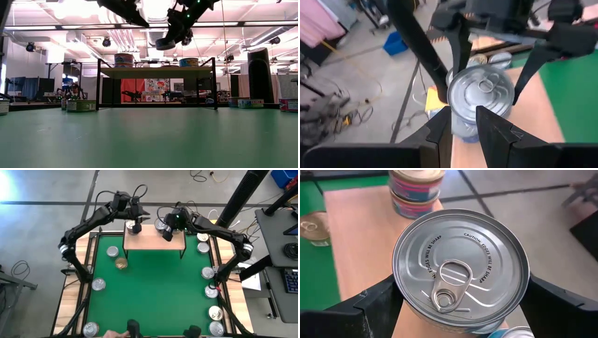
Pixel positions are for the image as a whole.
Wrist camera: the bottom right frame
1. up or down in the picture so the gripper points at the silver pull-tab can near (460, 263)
In the wrist camera frame, the gripper points at the silver pull-tab can near (460, 263) by going up.
